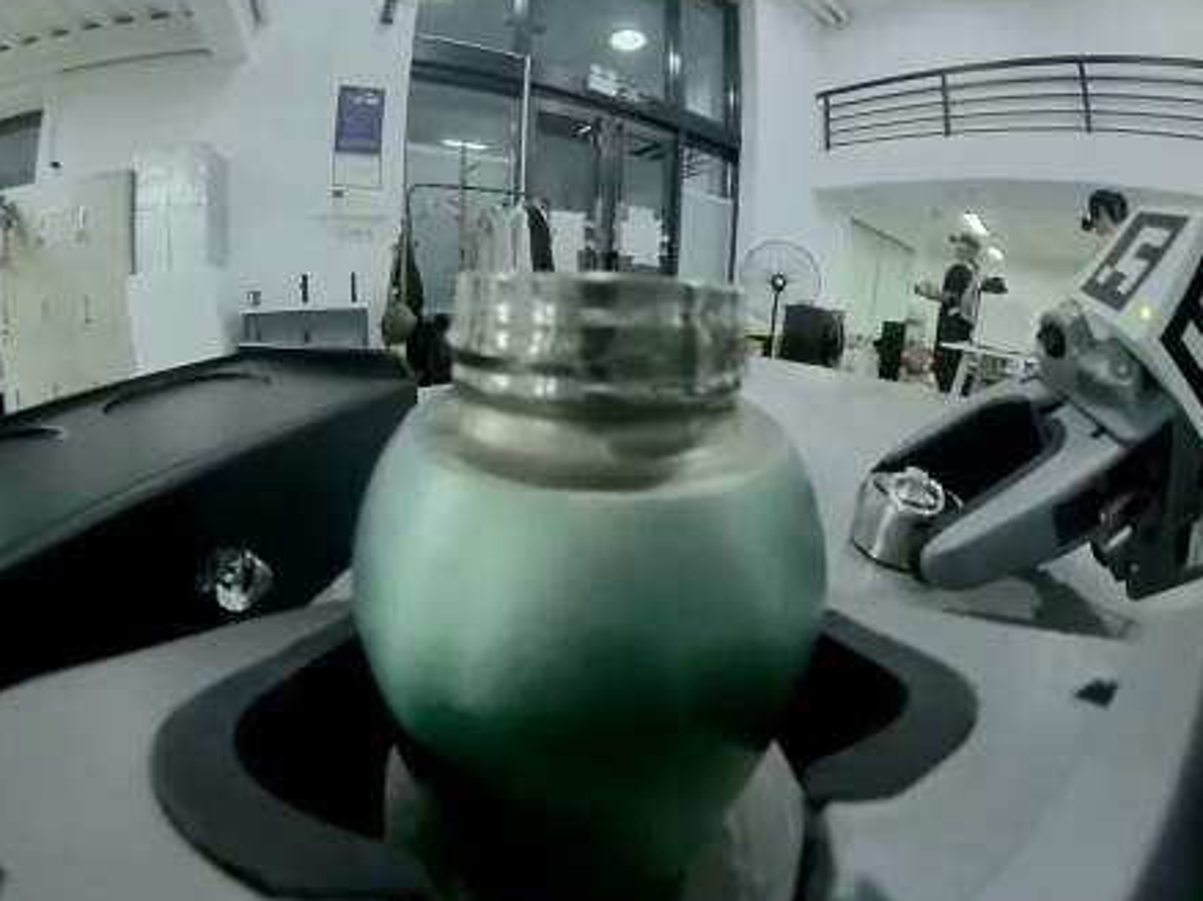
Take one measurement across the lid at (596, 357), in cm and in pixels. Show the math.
Real size ≈ 2.5 cm
Endpoints: (596, 273), (596, 405)
Size in pixels = 405 − 273 = 132 px
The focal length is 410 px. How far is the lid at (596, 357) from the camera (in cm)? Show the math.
Depth = focal length × real size / size in pixels = 410 × 2.5 / 132 = 7.8 cm
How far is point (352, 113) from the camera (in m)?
2.091
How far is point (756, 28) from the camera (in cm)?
359.2
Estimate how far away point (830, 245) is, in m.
5.076
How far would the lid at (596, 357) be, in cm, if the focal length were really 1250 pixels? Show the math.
Depth = focal length × real size / size in pixels = 1250 × 2.5 / 132 = 23.7 cm
